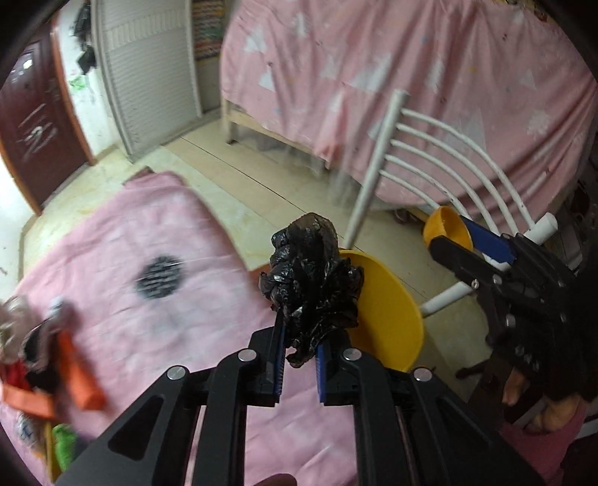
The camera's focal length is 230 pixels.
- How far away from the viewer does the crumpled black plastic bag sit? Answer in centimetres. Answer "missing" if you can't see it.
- About 10.0 cm.
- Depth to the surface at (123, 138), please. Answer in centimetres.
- About 123.8 cm.
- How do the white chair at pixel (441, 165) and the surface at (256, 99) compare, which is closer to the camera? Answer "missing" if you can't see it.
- The white chair at pixel (441, 165).
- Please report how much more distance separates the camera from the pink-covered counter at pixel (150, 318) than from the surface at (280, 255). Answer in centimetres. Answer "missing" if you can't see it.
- About 5.2 cm.
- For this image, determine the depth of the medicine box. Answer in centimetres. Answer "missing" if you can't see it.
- missing
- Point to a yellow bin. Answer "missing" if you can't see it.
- (389, 318)
